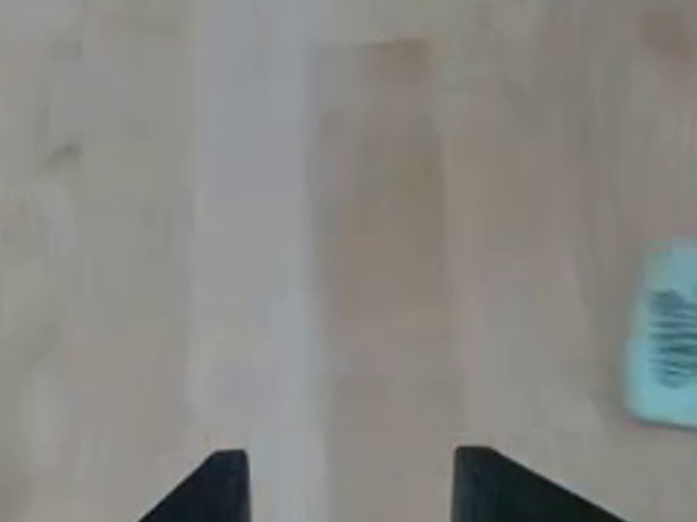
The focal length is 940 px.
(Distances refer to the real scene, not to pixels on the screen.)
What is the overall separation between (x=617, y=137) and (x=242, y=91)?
0.139 metres

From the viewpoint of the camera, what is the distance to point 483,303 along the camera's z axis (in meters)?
0.324

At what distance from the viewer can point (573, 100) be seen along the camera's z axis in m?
0.350

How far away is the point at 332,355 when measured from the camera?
0.323 meters

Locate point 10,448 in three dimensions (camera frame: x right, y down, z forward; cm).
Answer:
(-12.1, 6.7, 32.2)

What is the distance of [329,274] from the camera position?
0.334 meters

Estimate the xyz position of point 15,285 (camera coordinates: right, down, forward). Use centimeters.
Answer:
(-12.6, 0.9, 34.6)

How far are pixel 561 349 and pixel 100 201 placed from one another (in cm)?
17.8

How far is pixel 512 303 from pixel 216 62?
0.495 ft

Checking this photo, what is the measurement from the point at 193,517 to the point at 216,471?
14mm

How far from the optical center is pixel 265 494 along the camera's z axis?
306 mm

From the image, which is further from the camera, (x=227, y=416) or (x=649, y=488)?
(x=227, y=416)

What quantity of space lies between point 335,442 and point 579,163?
0.130 metres

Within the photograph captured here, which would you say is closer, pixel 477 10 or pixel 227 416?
pixel 227 416

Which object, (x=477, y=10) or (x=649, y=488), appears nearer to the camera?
(x=649, y=488)

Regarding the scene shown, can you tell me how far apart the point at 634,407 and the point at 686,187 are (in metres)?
0.081

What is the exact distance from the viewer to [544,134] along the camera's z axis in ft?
1.136

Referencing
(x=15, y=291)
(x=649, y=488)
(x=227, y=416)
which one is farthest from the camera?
(x=15, y=291)

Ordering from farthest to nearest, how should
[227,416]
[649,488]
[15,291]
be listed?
[15,291] > [227,416] > [649,488]

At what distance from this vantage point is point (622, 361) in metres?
0.311

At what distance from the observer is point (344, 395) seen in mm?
317

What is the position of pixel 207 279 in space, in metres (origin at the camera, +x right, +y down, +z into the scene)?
(-0.052, 0.007, 0.339)

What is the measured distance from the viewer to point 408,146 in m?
0.350
